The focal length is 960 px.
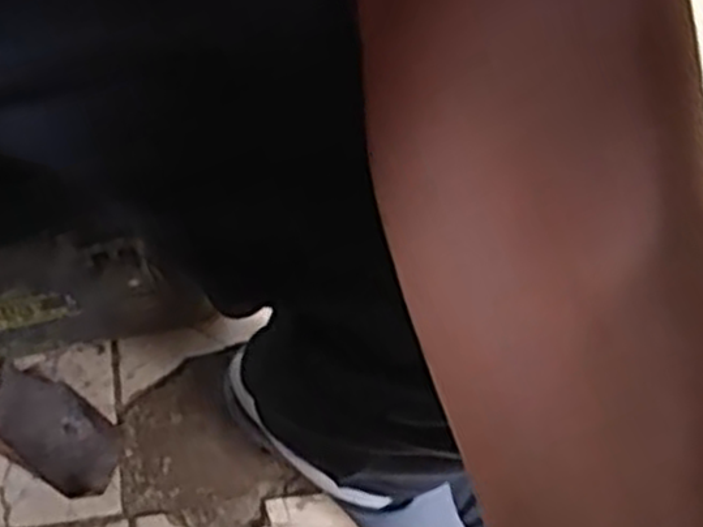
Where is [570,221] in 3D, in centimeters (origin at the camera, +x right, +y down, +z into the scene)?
(4.1, -0.8, 18.0)

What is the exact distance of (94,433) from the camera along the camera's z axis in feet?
2.163

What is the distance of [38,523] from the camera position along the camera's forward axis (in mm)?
642

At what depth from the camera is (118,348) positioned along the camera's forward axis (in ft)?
2.239

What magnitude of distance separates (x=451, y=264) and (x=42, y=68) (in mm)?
238

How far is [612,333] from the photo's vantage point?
0.172 metres

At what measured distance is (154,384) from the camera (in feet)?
2.236

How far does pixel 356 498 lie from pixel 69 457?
20.8 cm

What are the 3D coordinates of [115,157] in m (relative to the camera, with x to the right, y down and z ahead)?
(-0.094, -0.042, 0.379)

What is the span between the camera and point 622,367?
0.170m

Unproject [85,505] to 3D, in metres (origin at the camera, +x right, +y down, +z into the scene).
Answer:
(-0.181, 0.164, 0.643)

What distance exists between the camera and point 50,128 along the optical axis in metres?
0.377

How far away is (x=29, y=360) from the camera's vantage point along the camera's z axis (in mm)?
670

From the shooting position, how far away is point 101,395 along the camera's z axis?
67.2 cm
